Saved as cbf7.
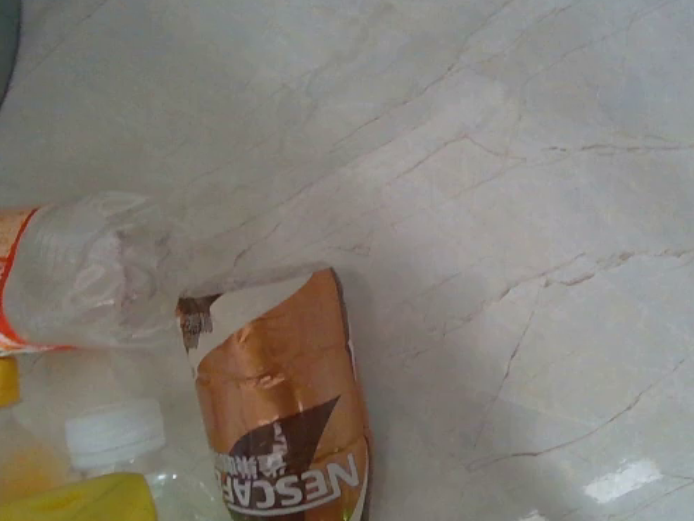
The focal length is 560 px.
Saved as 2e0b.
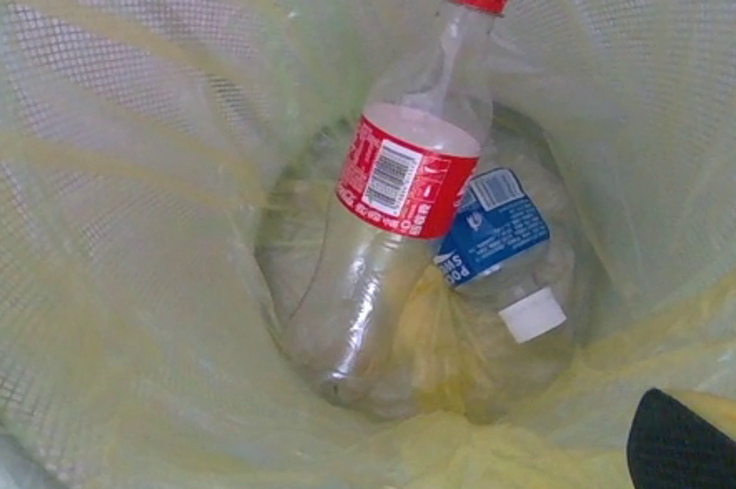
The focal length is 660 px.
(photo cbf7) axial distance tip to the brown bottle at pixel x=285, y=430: 0.069 m
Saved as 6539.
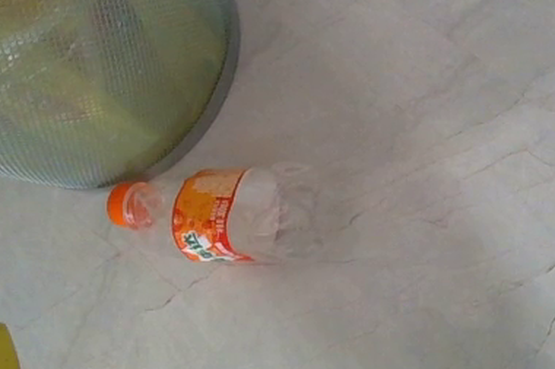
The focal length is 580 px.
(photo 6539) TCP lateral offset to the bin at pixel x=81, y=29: 0.101 m left
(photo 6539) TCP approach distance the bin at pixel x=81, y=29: 0.195 m
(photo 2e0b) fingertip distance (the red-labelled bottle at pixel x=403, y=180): 0.221 m
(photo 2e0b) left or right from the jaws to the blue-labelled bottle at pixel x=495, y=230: Right
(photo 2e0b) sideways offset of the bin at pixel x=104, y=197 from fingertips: 0.082 m left
